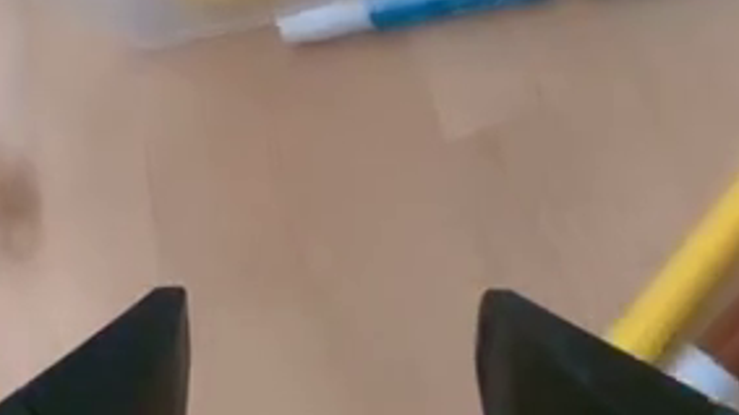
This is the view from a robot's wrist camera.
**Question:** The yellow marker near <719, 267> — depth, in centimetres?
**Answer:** 18.3

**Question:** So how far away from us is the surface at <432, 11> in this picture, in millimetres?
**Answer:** 239

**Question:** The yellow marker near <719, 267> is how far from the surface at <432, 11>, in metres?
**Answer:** 0.103

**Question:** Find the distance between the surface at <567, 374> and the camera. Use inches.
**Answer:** 3.3

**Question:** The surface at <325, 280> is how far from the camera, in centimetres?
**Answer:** 22.7

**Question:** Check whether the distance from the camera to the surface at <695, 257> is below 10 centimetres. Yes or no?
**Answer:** No.

